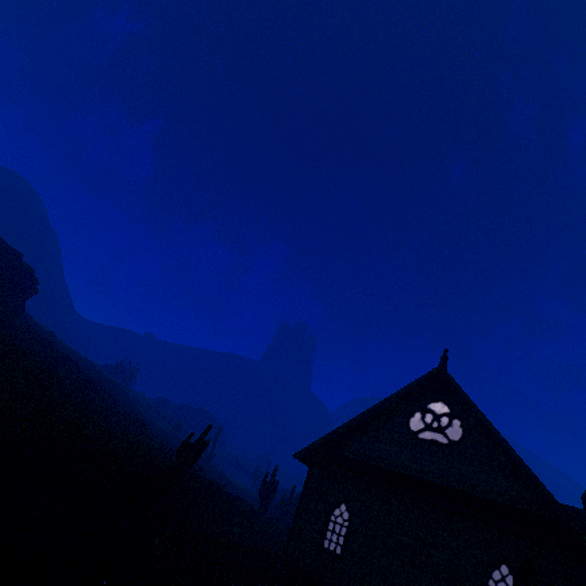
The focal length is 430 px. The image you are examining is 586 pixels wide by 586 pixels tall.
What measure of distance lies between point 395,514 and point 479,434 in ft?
15.0

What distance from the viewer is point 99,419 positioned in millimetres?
26097

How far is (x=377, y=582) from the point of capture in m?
16.3

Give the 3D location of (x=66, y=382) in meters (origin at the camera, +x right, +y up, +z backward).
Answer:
(-15.40, -6.02, -27.66)

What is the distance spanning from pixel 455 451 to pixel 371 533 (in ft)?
15.2

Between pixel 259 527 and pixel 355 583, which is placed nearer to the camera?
pixel 355 583

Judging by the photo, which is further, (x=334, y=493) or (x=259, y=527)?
(x=259, y=527)

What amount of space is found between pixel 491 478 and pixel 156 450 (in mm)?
19415

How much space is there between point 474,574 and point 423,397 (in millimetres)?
6560

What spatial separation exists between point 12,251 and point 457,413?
137ft

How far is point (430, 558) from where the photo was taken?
15994 millimetres

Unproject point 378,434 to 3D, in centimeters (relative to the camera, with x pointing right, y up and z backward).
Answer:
(367, -627, -1941)

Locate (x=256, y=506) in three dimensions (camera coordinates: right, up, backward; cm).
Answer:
(-441, -2457, -4928)

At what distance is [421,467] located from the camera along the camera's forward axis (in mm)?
17857

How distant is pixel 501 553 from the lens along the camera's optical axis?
15.2 meters

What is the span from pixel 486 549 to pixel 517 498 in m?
2.06

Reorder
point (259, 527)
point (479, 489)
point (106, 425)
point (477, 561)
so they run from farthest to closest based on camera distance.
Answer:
point (259, 527) → point (106, 425) → point (479, 489) → point (477, 561)

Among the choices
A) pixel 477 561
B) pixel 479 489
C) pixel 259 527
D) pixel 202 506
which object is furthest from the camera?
pixel 259 527

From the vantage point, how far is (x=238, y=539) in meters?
23.6

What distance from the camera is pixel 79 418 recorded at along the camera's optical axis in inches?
769

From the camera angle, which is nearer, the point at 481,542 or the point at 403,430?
the point at 481,542

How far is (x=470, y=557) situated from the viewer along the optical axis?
15519 mm

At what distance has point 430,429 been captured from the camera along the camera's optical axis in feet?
60.4
